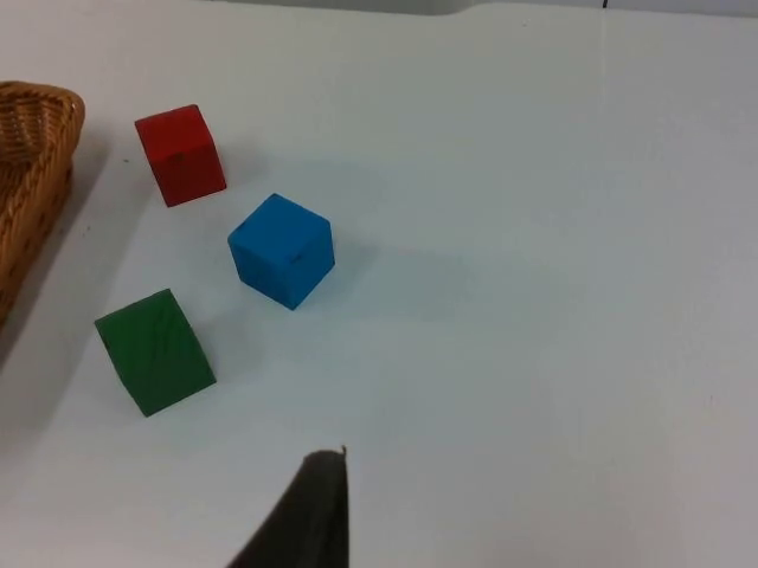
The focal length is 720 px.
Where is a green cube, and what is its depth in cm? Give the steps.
Position in the image: (154, 348)
Endpoints: (131, 304), (179, 400)
Size in pixels = sqrt((179 - 131)^2 + (400 - 304)^2) = 107 px
Physical size ≈ 6.8 cm
Depth = focal length * physical size / size in pixels = 720 * 6.8 / 107 = 45.8 cm
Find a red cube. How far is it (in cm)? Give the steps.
Position in the image: (178, 142)
Endpoints: (167, 111), (195, 198)
Size in pixels = sqrt((195 - 167)^2 + (198 - 111)^2) = 91 px
Physical size ≈ 6.7 cm
Depth = focal length * physical size / size in pixels = 720 * 6.7 / 91 = 53.0 cm
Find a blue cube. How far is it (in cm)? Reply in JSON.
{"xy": [282, 251], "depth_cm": 47.2}
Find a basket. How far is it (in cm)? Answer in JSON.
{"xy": [40, 115], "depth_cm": 56.1}
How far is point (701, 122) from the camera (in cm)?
60.2
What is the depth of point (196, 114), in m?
0.55
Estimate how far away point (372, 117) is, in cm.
62.0
